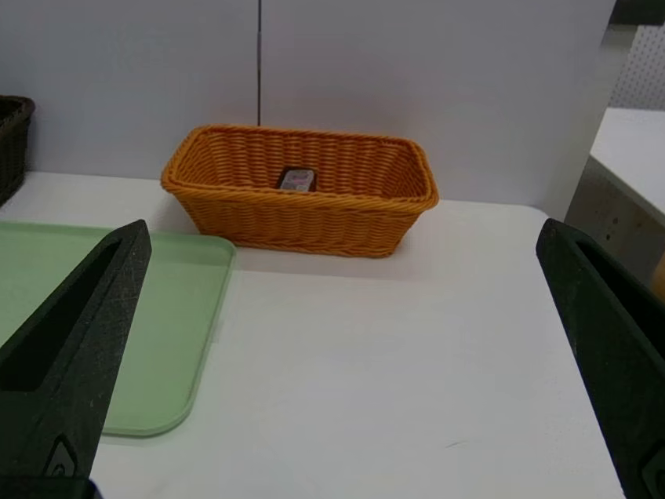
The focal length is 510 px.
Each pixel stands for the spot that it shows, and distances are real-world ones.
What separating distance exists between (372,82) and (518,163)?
0.227 metres

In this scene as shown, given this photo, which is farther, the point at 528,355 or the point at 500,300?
the point at 500,300

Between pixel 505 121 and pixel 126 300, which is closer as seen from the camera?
pixel 126 300

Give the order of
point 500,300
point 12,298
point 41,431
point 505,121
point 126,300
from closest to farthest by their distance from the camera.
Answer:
1. point 41,431
2. point 126,300
3. point 12,298
4. point 500,300
5. point 505,121

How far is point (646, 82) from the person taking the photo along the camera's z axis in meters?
1.304

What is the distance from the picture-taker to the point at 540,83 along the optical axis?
64.4 cm

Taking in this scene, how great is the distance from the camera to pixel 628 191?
81.3cm

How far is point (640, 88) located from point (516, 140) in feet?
2.806

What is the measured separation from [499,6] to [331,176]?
0.275 m

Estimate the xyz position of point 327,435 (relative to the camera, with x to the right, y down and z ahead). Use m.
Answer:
(-0.004, 0.137, 0.373)

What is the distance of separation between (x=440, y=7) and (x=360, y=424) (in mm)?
471

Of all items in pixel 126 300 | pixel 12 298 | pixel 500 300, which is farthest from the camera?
pixel 500 300

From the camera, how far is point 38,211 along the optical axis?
60.4 cm

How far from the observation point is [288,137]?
2.153ft

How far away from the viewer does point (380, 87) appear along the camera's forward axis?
644 mm

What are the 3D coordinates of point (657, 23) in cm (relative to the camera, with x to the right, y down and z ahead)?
(37.9, -26.4, 62.3)

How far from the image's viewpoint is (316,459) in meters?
0.356

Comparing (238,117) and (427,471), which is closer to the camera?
(427,471)

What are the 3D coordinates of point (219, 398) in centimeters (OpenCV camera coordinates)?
(-8.9, 11.7, 39.1)

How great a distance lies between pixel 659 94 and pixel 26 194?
4.682ft

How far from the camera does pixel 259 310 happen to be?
48.5 cm

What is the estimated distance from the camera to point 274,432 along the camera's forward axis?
371 mm

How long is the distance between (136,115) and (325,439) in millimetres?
502
